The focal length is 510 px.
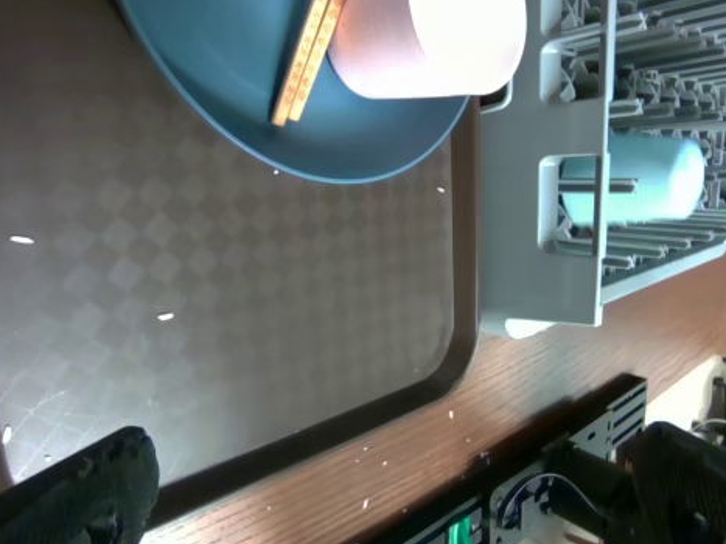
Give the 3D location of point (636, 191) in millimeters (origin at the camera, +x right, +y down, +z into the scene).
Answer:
(189, -55, 337)

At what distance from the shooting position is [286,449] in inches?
11.68

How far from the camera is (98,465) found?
0.270 ft

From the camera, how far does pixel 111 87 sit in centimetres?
22.1

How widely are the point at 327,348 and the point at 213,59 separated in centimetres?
16.8

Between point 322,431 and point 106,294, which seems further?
point 322,431

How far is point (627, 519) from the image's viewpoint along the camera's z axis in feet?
1.243

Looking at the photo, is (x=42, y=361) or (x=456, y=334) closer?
(x=42, y=361)

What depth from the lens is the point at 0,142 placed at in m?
0.200

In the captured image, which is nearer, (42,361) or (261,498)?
(42,361)

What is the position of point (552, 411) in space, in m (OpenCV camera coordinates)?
(0.188, 0.138, 0.488)

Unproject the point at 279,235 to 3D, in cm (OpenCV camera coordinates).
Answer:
(-4.5, -2.0, 27.9)

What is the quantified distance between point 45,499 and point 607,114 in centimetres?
31.2

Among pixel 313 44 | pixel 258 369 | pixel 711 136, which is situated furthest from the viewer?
pixel 711 136

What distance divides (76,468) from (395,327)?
27.0cm

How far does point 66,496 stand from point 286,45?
23.9 centimetres

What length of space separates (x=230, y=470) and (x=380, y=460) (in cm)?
11.5

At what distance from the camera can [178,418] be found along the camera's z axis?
25.8cm

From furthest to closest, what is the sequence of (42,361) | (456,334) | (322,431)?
(456,334) → (322,431) → (42,361)

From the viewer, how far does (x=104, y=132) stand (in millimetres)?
222

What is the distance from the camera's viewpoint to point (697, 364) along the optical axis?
736 millimetres

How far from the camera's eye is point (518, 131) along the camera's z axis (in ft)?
1.089

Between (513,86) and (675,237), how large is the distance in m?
0.330
